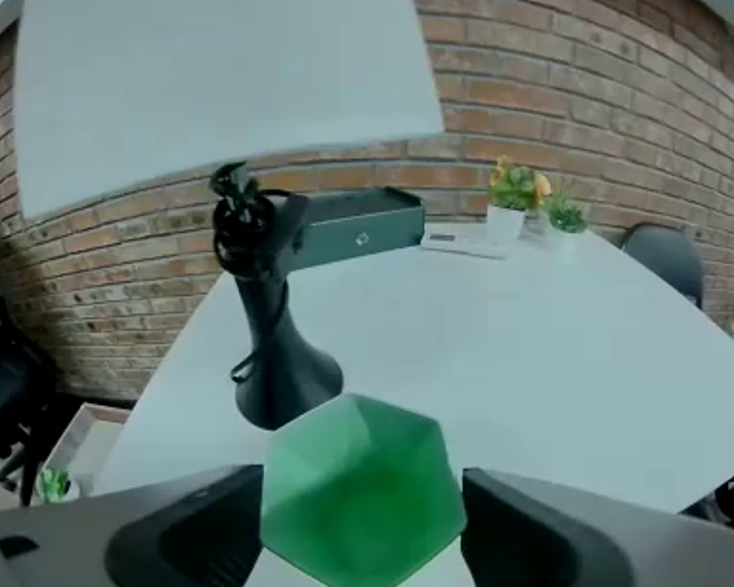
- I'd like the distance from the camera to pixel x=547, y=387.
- Maybe 24.0 cm.
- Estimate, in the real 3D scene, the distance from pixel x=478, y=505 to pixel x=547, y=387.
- 22.7 cm
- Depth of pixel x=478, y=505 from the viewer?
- The camera is 6.5 cm from pixel x=478, y=505.
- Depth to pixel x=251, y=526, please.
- Estimated at 6.8 cm.
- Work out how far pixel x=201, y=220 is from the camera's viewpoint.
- Roughly 63.9 cm from the viewpoint.
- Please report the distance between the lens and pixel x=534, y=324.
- It's 32.2 cm away.
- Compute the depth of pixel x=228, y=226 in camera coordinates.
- It's about 16.4 cm away.
